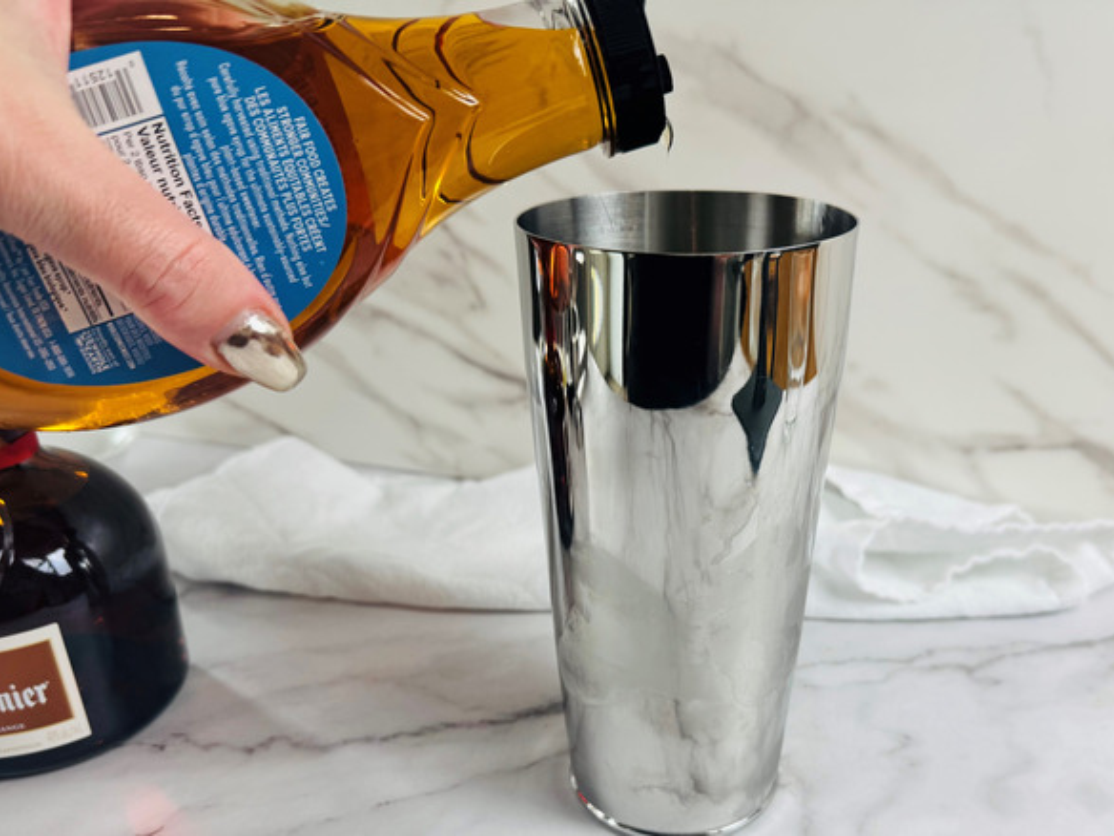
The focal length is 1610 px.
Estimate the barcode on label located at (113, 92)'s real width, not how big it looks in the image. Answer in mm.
18 millimetres.
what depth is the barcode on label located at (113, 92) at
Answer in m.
0.358 metres.
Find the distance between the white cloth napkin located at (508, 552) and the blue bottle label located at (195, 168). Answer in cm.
22.0 centimetres.
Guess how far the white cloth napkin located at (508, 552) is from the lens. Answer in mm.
549 millimetres.
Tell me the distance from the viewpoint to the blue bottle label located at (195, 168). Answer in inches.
14.3 inches.
